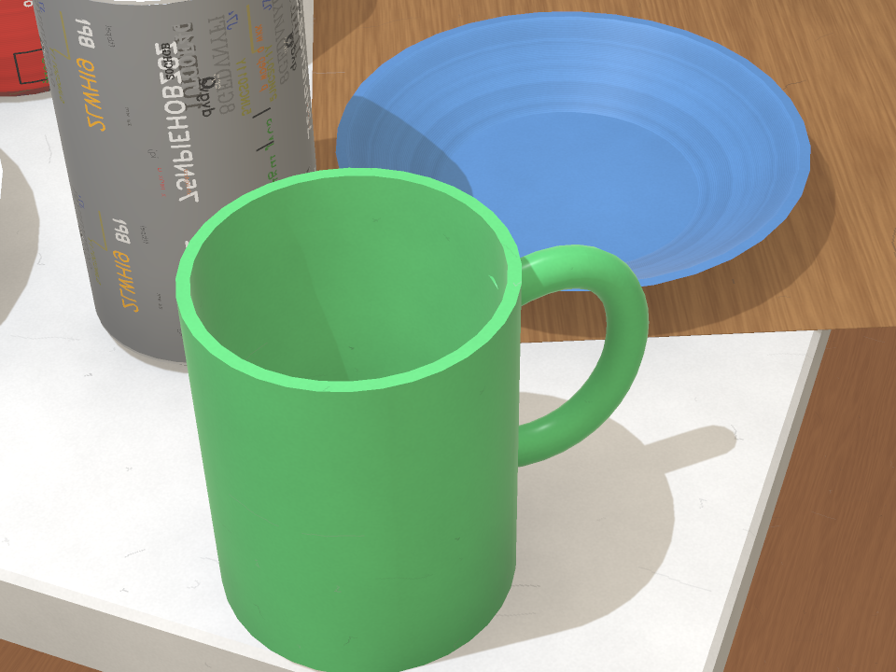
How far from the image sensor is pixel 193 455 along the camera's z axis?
0.444 metres

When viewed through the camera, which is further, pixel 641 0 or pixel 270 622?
pixel 641 0

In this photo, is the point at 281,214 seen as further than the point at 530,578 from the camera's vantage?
No

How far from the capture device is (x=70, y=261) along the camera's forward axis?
0.503 m

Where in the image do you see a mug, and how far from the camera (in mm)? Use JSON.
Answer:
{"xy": [389, 464], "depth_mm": 345}

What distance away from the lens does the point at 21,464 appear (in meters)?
0.443

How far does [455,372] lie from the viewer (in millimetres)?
337

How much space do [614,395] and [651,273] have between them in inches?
2.63

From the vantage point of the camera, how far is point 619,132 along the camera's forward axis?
0.541 meters

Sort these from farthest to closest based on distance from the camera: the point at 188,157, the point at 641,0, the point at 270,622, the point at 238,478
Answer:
the point at 641,0
the point at 188,157
the point at 270,622
the point at 238,478

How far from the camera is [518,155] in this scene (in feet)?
1.746

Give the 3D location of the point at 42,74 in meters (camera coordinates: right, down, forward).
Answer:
(-0.133, -0.086, 0.558)

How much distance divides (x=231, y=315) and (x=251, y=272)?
11 mm

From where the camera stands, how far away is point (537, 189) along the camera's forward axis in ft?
1.704

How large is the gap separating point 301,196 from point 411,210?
0.025m

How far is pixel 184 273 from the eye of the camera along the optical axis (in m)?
0.357

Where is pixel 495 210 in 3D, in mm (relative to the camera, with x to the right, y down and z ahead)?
(14, -38, 512)

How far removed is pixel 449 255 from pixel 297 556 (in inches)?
3.02
